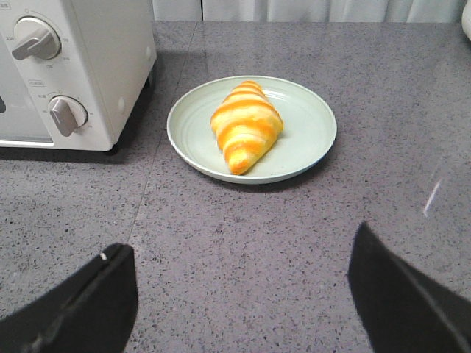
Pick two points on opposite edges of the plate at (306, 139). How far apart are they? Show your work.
Physical size ≈ 19.3 cm
Edges: (167, 129), (336, 129)
Apparent size = 336 - 167 = 169 px
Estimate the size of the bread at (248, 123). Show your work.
Physical size ≈ 7.5 cm
Edges: (218, 144), (274, 107)
Apparent size = √((274 - 218)² + (144 - 107)²) = 67 px
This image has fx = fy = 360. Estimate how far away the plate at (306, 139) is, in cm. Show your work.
Depth = focal length · physical size / apparent size = 360 · 19.3 / 169 = 41.1 cm
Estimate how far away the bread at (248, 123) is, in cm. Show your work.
Depth = focal length · physical size / apparent size = 360 · 7.5 / 67 = 40.3 cm
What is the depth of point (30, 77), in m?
0.330
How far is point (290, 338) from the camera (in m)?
0.275
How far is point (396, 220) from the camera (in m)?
0.353
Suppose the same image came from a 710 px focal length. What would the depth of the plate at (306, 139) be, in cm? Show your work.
Depth = focal length · physical size / apparent size = 710 · 19.3 / 169 = 81.1 cm
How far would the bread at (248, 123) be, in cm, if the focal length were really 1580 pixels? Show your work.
Depth = focal length · physical size / apparent size = 1580 · 7.5 / 67 = 176.9 cm
